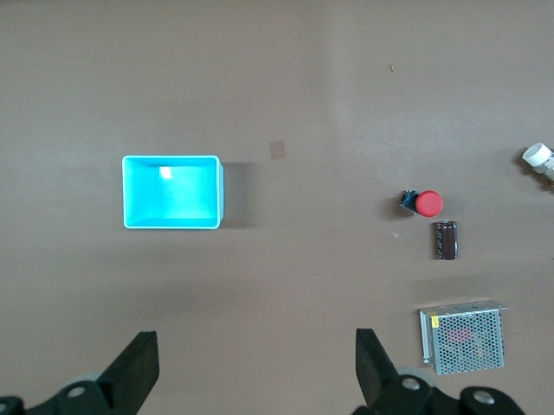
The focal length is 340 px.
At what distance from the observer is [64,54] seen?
0.552 metres

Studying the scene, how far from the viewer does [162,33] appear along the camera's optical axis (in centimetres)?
54.8

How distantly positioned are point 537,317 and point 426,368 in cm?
20.9

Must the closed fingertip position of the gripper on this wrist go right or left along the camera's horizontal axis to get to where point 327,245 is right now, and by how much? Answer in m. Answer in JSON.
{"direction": "right", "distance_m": 0.092}

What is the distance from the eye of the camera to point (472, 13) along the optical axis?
0.542m

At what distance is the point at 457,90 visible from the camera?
0.551 meters

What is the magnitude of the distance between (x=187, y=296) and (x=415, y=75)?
0.533 m

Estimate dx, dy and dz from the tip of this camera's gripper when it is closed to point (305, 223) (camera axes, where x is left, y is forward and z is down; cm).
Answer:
(-5.3, 40.3, -4.2)

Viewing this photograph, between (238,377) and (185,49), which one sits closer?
(185,49)

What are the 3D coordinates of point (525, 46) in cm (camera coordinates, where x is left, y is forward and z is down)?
(-40.1, 54.4, -27.0)

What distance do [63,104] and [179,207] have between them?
26.1 centimetres

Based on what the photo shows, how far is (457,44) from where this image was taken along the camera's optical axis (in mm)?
546

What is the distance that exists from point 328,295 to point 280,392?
0.195 meters

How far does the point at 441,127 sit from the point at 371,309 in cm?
33.0

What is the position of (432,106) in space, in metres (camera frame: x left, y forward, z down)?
(-0.253, 0.553, -0.174)

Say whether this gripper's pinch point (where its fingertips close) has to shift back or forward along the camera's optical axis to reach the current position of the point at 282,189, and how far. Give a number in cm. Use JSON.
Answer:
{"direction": "forward", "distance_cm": 40.0}

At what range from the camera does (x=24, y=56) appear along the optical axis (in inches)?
21.78

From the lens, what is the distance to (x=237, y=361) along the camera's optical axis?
22.98 inches

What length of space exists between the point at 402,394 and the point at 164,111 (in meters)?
0.558

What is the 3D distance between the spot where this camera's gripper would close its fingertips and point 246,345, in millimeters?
454

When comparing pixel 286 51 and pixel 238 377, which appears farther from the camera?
pixel 238 377

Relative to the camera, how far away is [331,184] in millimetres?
563

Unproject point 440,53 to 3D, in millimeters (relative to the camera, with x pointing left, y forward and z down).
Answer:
(-264, 547, -260)

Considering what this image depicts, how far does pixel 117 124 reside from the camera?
55.9 cm
